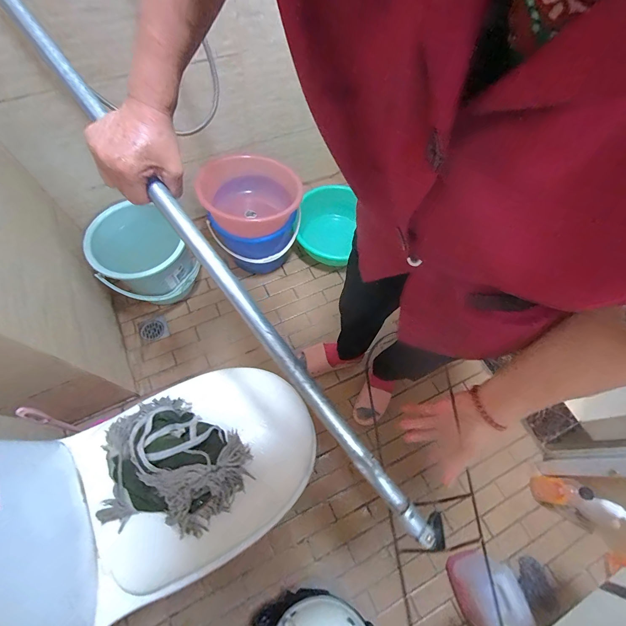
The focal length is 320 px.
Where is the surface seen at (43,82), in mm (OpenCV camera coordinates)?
(-677, -578, 808)

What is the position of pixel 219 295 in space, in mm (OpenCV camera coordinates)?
(-367, -70, 1265)

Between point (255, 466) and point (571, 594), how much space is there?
95.3cm

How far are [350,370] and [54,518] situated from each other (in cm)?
84.8

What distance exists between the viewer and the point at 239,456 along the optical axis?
548mm

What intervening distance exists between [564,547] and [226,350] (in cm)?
120.4

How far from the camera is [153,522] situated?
55.7 centimetres

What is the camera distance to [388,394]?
1101mm

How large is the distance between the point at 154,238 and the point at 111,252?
0.439ft

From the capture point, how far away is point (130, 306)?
1.197 meters

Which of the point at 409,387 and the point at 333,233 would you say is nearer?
the point at 409,387

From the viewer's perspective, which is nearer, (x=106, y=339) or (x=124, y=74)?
(x=124, y=74)

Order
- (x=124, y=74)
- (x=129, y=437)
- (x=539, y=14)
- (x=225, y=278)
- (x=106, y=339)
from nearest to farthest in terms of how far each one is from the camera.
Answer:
(x=539, y=14) → (x=225, y=278) → (x=129, y=437) → (x=124, y=74) → (x=106, y=339)

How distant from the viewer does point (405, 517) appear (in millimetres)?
410

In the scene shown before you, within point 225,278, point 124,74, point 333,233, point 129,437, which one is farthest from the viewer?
point 333,233

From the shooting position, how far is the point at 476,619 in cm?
80.9

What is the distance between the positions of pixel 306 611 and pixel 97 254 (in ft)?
3.482

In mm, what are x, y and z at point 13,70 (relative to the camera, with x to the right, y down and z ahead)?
(-719, -583, 772)

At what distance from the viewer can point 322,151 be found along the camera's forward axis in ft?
4.765

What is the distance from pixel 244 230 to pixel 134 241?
358 mm

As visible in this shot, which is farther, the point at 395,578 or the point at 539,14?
the point at 395,578

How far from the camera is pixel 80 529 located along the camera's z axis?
24.30 inches

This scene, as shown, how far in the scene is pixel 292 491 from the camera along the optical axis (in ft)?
2.047
